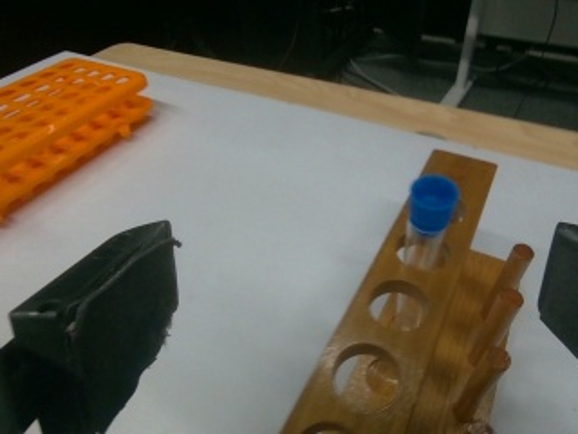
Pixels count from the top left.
Query: On the image's horizontal axis, does the orange rack at (18, 138) fall left or right of the blue cap at (434, 188)?
[1] left
[2] right
Result: 1
Query: Is the width of the blue cap at (434, 188) smaller than 30 mm?
[1] No
[2] Yes
Result: 2
Query: Is the blue cap at (434, 188) farther from the camera than the orange rack at (18, 138)? Select farther if so, closer if not.
[1] farther
[2] closer
Result: 2
